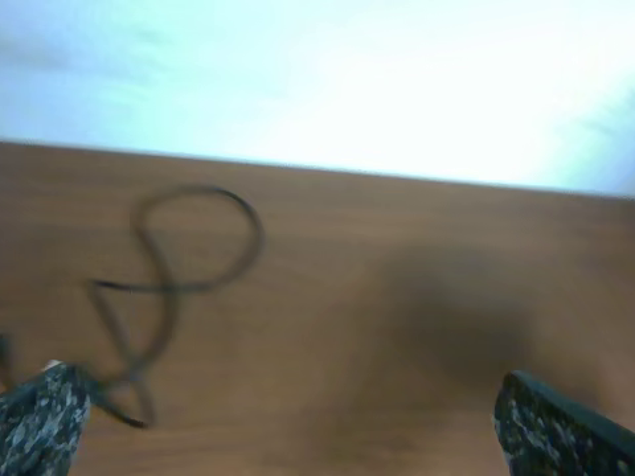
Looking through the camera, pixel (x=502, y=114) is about 642 mm away.
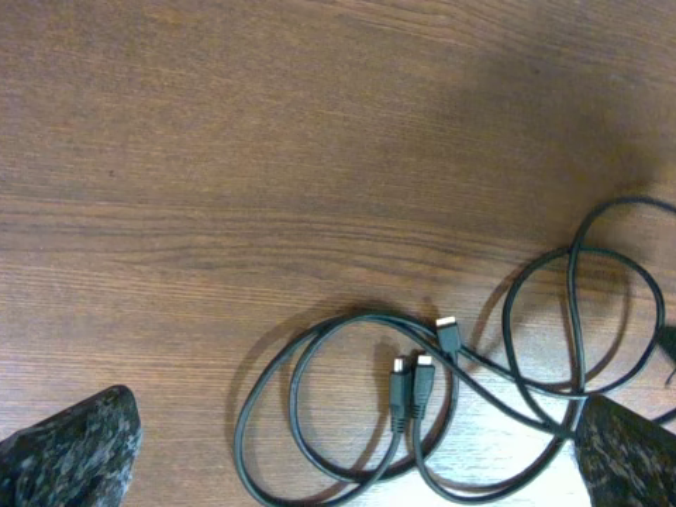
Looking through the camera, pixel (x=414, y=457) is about 317 mm away.
